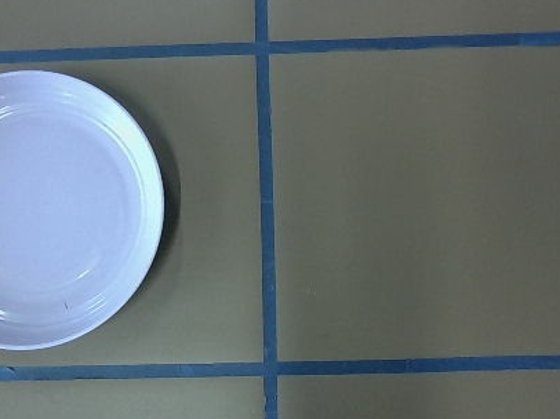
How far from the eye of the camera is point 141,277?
441 millimetres

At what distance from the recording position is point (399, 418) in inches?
17.73

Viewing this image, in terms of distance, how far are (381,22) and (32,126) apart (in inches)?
10.67

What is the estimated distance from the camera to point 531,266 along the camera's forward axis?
460 millimetres

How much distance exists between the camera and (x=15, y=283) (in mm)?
461

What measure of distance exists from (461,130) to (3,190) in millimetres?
340

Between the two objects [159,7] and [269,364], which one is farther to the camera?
[159,7]

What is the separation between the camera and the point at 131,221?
463mm

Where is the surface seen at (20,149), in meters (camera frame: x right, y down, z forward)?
(-0.193, -0.045, 0.471)

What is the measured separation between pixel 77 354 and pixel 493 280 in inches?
11.99

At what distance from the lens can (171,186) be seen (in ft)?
1.544

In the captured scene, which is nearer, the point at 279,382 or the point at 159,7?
the point at 279,382

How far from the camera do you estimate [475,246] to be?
0.462 metres

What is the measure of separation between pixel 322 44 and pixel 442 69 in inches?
3.57

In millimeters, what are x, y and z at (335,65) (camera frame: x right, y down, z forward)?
(41, -107, 478)

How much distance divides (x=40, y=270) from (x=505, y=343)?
33.9 cm

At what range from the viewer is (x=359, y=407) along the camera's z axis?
45.2cm

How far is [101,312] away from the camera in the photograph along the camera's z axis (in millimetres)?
446

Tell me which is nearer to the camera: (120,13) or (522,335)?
(522,335)

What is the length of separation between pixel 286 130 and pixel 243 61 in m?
0.062

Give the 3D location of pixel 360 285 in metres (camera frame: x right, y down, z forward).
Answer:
(0.058, 0.055, 0.461)
